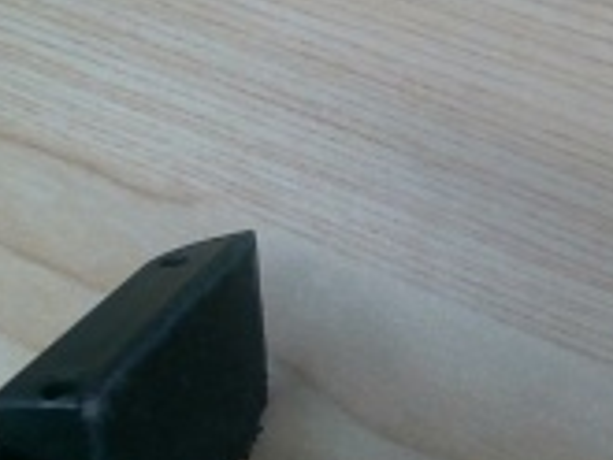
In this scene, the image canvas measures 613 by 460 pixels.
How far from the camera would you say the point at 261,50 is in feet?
0.440

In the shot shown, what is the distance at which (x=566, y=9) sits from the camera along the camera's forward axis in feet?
0.414

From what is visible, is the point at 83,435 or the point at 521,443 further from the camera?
the point at 521,443

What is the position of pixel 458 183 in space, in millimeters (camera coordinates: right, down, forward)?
(22, -7, 114)

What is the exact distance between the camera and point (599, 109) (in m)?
0.115

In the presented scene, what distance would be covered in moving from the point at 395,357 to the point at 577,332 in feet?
0.078

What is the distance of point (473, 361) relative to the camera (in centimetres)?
10.1

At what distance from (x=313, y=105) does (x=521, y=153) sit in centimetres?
3.3

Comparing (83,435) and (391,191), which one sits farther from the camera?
(391,191)

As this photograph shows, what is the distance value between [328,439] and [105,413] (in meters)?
0.041

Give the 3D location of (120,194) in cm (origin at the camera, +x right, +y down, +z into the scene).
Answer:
(-2.5, -0.5, 12.5)

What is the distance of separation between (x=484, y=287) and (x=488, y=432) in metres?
0.020

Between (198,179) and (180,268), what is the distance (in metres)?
0.042

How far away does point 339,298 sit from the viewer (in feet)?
0.360

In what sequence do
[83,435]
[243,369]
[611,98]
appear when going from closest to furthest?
[83,435]
[243,369]
[611,98]

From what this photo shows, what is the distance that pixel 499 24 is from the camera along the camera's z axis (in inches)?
5.01

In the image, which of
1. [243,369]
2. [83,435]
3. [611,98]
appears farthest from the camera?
[611,98]

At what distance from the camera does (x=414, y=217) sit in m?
0.113

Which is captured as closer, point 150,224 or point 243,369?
point 243,369

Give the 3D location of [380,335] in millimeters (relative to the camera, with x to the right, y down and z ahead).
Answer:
(10, 14, 106)

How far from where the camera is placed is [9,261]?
124 mm

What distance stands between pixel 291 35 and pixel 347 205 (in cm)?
3.4

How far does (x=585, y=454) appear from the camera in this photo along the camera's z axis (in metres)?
0.092
